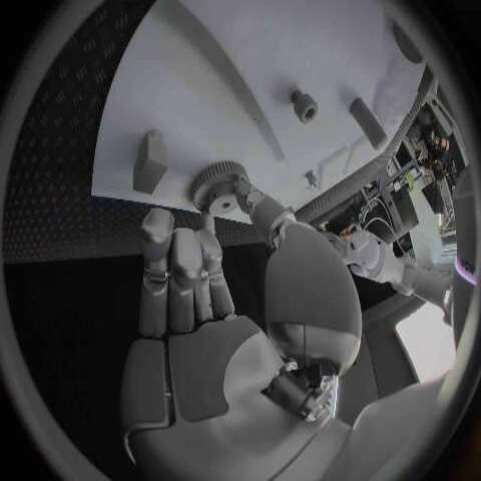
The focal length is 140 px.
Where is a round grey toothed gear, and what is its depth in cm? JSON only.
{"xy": [227, 170], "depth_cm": 10.8}
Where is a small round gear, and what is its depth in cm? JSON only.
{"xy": [212, 190], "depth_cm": 11.7}
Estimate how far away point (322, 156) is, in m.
0.152
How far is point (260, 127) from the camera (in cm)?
9.0
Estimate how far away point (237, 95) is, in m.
0.063
